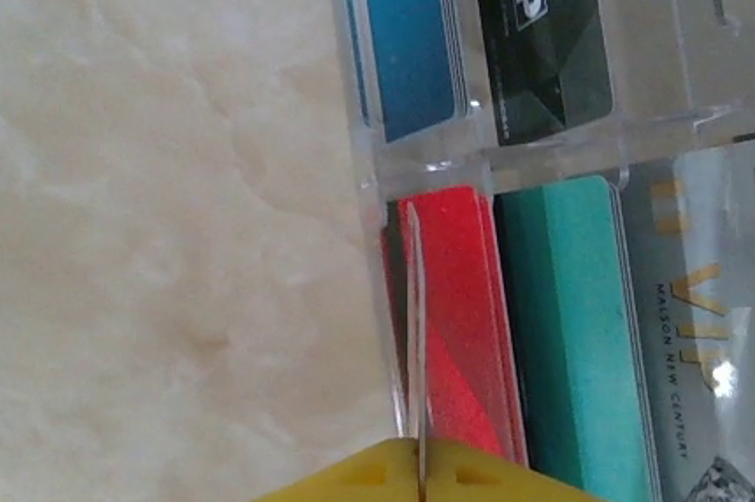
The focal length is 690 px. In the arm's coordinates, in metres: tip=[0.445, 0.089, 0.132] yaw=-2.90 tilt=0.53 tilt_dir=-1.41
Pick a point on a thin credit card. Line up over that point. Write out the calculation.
Thin credit card: at (473, 383)
Going straight down, the gripper lands at: (395, 364)
Offset right in the picture ≈ 0.017 m
Offset up in the picture ≈ 0.000 m
Picture right, in the arm's axes = (cos(yaw), sin(yaw)) = (cos(-2.90), sin(-2.90)) = (-0.971, -0.239)
Picture up, in the arm's axes = (-sin(yaw), cos(yaw)) = (0.239, -0.971)
Move = offset right · picture right + offset up · picture up = 0.017 · (-0.971, -0.239) + 0.000 · (0.239, -0.971) = (-0.017, -0.004) m
Target = tip + move = (0.445, 0.089) + (-0.017, -0.004) = (0.428, 0.085) m
Length of the move = √((-0.017)² + (-0.004)²) = 0.017 m
Lined up already (within 0.02 m)? 0.017 < 0.02, so yes
